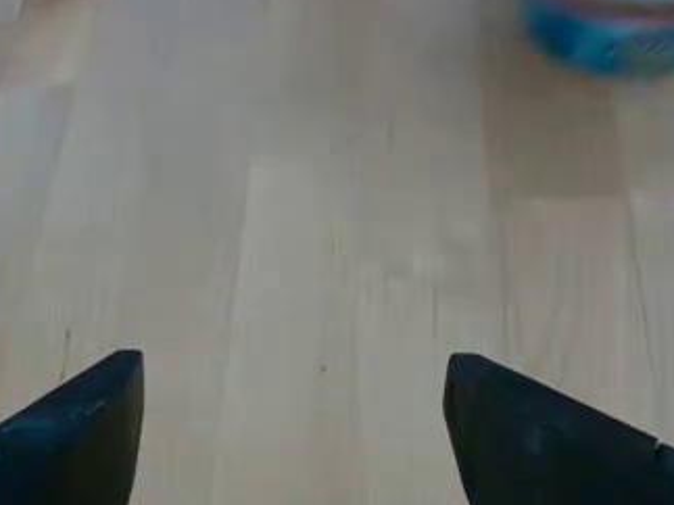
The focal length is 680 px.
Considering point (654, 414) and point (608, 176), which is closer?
point (654, 414)

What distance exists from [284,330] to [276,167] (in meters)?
0.072

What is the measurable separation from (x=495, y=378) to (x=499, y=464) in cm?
1.2

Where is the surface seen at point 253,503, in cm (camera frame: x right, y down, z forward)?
(-2.8, 8.3, 22.0)

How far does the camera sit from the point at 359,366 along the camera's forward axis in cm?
23.9

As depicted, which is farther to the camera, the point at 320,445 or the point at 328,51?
the point at 328,51

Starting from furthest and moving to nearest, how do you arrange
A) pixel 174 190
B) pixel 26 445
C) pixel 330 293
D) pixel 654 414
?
pixel 174 190 > pixel 330 293 > pixel 654 414 > pixel 26 445

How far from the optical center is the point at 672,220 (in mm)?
255

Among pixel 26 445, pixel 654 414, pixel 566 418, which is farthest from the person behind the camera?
pixel 654 414

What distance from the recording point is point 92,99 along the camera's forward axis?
0.311 metres

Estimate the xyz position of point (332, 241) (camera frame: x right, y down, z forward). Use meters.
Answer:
(-0.003, -0.004, 0.263)

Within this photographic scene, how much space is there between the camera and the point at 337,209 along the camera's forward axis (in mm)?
269

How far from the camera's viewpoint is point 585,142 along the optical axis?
0.897ft

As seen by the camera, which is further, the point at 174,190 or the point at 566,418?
the point at 174,190

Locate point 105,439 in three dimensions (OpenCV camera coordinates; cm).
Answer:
(-3.0, 2.4, 8.3)

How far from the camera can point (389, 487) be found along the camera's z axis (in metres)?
0.219

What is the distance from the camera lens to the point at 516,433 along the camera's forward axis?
0.090 metres

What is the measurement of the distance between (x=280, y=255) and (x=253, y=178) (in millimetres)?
39

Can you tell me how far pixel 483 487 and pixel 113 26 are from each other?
30.8 centimetres

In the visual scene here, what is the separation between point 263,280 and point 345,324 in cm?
3.6

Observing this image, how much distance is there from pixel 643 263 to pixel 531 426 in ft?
0.591

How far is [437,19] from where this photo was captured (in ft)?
1.018

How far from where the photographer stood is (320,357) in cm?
24.2
